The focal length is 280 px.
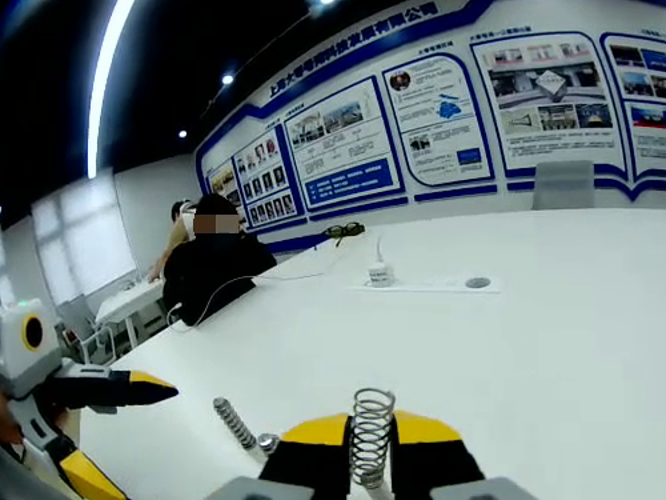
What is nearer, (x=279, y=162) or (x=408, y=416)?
(x=408, y=416)

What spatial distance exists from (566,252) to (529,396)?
1.227 feet

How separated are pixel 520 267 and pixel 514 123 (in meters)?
1.740

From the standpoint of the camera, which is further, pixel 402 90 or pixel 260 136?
pixel 260 136

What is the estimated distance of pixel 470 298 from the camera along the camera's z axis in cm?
35.5

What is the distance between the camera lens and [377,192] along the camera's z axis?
2.479m

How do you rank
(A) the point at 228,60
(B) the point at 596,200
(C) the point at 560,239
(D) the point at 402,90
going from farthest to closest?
(A) the point at 228,60
(D) the point at 402,90
(B) the point at 596,200
(C) the point at 560,239

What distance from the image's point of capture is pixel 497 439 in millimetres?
138

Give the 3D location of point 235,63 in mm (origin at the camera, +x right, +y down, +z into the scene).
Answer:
(-1315, -2375, 2825)

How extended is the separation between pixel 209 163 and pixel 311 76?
2.502 meters

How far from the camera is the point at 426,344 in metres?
0.287

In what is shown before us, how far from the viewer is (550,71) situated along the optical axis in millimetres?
1185

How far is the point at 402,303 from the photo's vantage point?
0.407 metres

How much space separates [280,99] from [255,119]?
52.6 cm

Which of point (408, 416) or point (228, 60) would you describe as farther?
point (228, 60)

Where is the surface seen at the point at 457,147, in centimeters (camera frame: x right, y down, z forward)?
(90.7, -80.3, 187.2)

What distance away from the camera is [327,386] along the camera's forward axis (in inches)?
10.64

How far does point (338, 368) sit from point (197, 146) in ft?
16.743

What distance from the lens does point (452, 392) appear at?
20.3cm

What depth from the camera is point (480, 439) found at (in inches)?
5.72

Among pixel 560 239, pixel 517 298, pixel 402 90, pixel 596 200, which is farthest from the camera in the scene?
pixel 402 90

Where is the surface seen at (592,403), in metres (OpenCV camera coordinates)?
(0.195, 0.113, 0.119)

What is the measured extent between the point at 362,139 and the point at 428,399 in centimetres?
243.9
